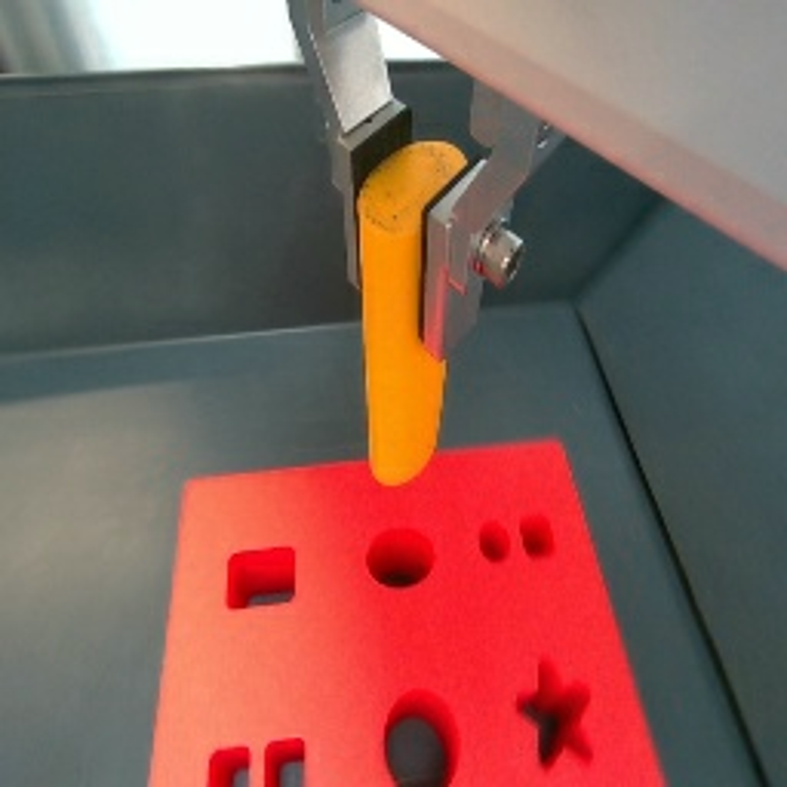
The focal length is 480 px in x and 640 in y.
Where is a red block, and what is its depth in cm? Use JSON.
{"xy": [315, 610], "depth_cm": 24.6}
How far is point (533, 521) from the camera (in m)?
0.278
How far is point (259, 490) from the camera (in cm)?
27.7
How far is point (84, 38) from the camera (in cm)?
39.5
